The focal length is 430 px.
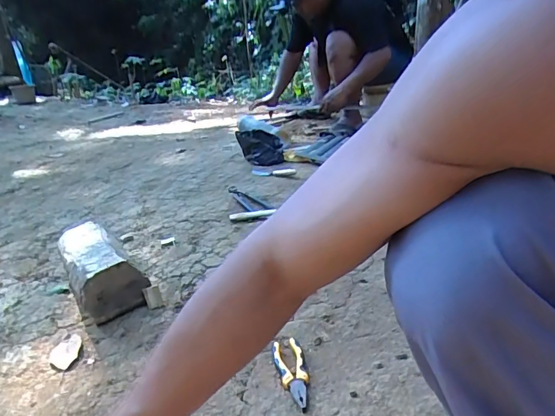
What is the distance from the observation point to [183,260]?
1.082 meters

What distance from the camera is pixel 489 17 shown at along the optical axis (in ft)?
0.653

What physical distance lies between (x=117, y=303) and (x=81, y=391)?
19.0cm

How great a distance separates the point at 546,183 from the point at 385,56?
190.3 centimetres

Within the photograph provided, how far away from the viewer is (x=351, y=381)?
27.33 inches

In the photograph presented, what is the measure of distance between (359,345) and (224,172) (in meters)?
1.079

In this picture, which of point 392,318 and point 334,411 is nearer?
point 334,411

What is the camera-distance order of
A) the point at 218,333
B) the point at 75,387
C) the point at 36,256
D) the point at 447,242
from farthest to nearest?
the point at 36,256
the point at 75,387
the point at 218,333
the point at 447,242

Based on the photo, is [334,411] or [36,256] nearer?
[334,411]

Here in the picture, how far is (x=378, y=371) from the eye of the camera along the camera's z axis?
70.0cm

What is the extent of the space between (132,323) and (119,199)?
82.3cm

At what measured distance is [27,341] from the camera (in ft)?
2.884

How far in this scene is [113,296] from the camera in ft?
2.877

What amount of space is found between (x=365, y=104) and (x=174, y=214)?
1228 mm

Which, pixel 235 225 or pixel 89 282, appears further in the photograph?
pixel 235 225

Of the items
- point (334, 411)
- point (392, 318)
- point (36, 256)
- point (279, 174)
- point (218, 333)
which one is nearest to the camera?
point (218, 333)

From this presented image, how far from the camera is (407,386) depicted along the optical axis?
2.137 feet

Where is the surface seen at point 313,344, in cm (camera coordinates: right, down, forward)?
(6.5, 24.6, 78.4)

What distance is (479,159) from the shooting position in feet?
0.699

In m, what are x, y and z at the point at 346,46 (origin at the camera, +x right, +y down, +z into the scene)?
(0.286, -0.672, 1.810)

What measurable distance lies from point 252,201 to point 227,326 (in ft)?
3.467

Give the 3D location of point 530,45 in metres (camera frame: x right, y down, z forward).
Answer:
(0.110, -0.071, 0.191)

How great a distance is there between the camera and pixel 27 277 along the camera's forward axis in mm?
1136
